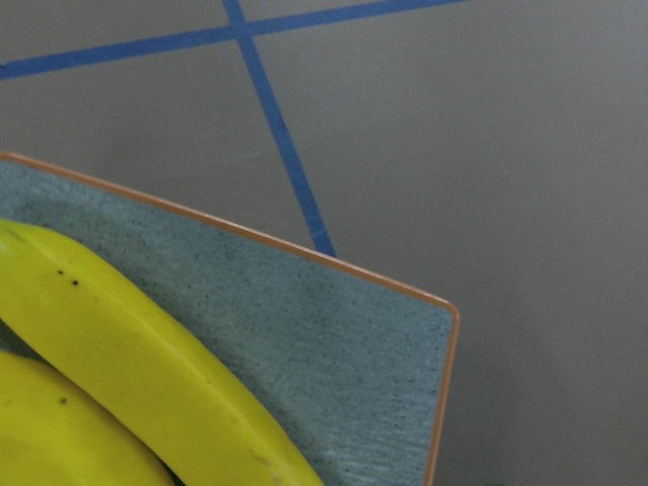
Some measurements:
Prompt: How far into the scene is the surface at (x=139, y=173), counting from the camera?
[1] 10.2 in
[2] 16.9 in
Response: [1]

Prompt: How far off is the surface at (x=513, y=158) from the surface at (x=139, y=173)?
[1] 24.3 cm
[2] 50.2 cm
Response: [1]

